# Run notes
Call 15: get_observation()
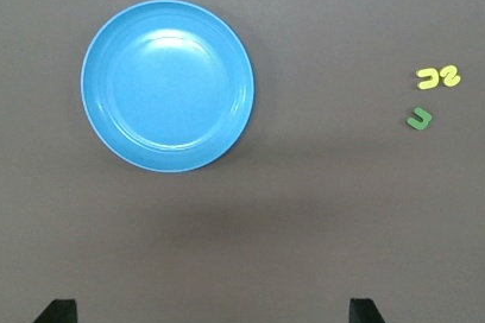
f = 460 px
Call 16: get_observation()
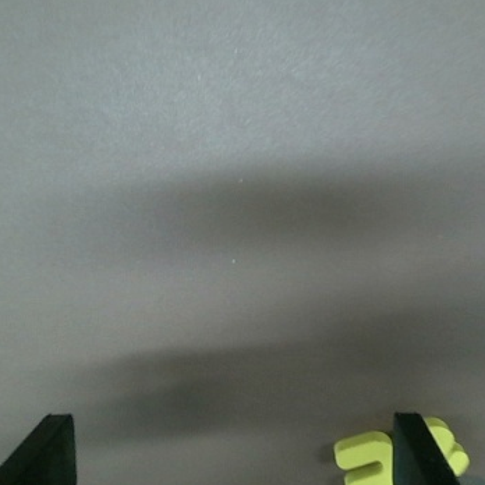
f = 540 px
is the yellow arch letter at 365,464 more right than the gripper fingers Yes
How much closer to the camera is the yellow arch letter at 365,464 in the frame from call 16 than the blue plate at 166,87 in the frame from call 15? 327 mm
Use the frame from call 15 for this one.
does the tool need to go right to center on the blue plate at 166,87 No
